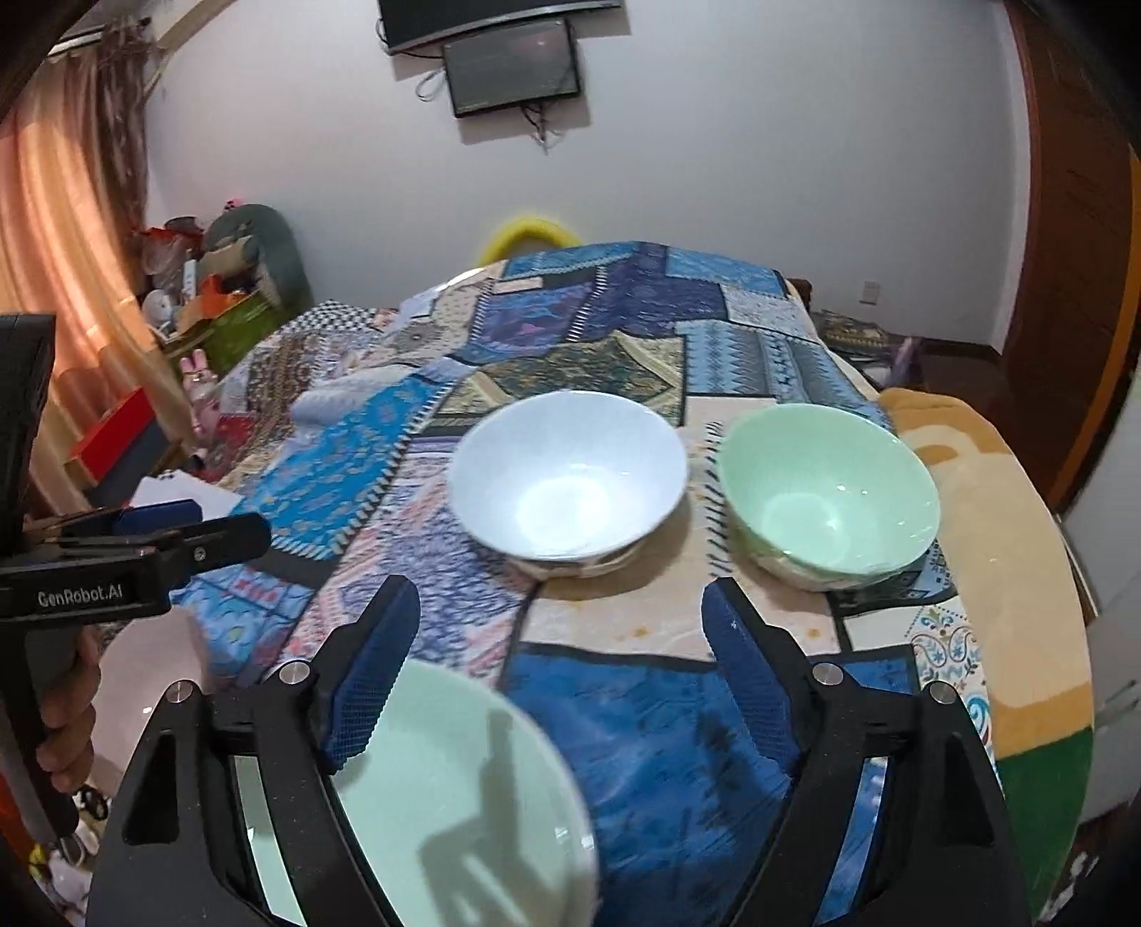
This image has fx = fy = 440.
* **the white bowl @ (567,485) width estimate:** 13.8 cm
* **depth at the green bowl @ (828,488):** 25.6 cm
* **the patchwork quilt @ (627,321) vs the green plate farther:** the patchwork quilt
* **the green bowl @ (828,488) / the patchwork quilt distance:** 33.5 cm
